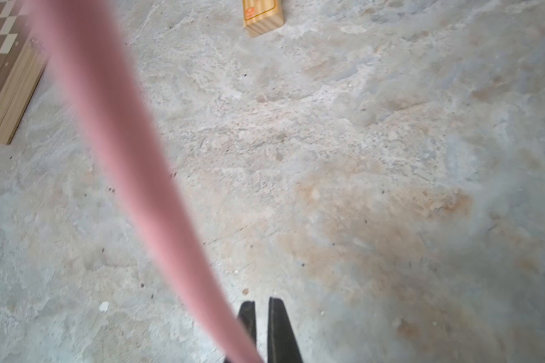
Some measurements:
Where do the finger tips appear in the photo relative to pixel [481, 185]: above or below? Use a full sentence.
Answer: In the photo, the finger tips are below pixel [481, 185].
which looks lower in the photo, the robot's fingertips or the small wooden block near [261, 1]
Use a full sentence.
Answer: In the photo, the robot's fingertips appear lower than the small wooden block near [261, 1].
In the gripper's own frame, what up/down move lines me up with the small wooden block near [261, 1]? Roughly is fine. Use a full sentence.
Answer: The up/down offset of the small wooden block near [261, 1] from the tool axis, in the tool frame, is 9cm up.
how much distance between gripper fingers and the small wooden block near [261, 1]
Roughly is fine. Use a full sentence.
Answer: The gap from the gripper tips to the small wooden block near [261, 1] is around 20cm.
